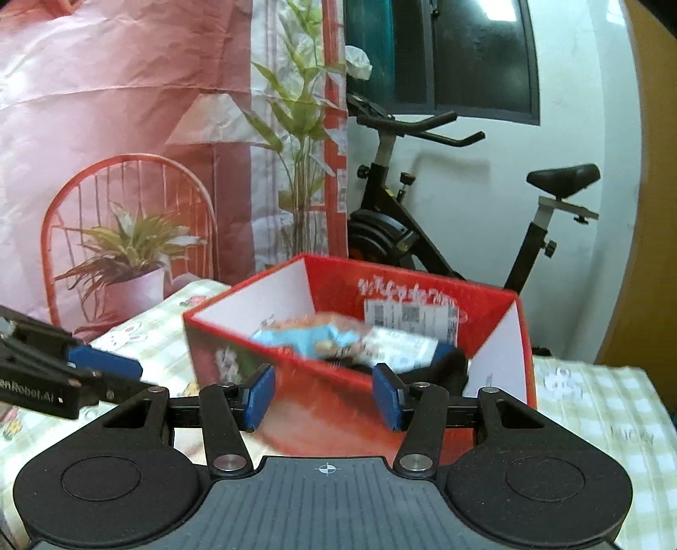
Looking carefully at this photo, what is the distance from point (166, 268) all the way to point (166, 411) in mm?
640

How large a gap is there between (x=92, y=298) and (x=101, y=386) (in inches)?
19.90

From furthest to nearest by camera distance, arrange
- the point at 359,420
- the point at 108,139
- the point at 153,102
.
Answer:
1. the point at 153,102
2. the point at 108,139
3. the point at 359,420

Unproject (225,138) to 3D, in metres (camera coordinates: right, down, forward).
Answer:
(-0.229, -0.367, 0.645)

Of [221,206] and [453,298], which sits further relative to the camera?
[221,206]

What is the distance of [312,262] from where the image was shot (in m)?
0.456

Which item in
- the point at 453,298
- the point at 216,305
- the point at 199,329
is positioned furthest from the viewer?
the point at 453,298

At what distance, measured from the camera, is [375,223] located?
111.2 cm

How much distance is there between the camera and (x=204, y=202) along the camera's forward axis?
26.03 inches

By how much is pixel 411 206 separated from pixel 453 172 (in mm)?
244

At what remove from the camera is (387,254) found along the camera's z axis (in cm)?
111.7

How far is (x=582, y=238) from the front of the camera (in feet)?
2.870

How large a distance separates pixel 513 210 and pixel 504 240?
0.130 meters

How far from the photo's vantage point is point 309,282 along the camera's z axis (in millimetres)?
470

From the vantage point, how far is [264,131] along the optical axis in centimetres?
72.4

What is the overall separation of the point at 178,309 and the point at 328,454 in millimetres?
440

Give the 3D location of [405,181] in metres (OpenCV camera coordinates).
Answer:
(0.279, -0.390, 1.007)

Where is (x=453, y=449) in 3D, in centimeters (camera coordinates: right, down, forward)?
(8.1, 9.7, 17.0)

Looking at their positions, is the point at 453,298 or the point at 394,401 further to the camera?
the point at 453,298

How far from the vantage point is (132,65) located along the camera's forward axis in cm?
40.9

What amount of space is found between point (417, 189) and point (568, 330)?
2.909 ft

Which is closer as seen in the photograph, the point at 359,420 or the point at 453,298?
the point at 359,420

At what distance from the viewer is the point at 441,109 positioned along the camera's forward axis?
1177mm
